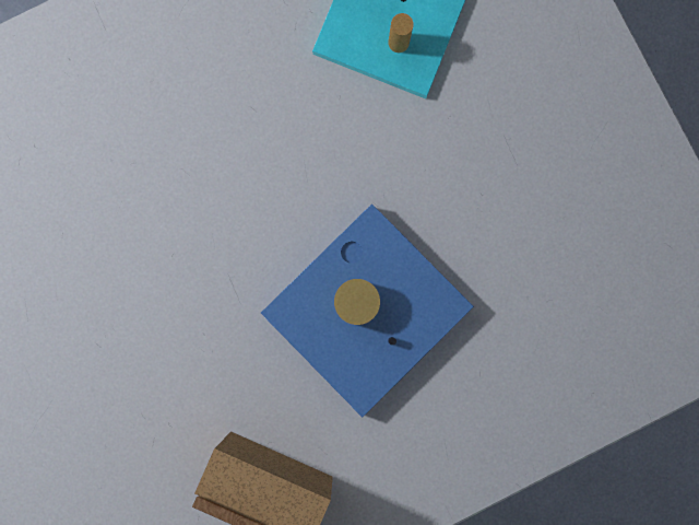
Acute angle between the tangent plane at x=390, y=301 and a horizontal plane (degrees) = 0
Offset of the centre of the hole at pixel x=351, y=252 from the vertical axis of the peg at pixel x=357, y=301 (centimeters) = 4.3
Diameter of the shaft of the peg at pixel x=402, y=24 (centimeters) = 1.9
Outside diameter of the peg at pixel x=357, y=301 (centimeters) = 3.8
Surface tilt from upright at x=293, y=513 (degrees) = 90
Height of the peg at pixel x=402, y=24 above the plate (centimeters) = 4.5
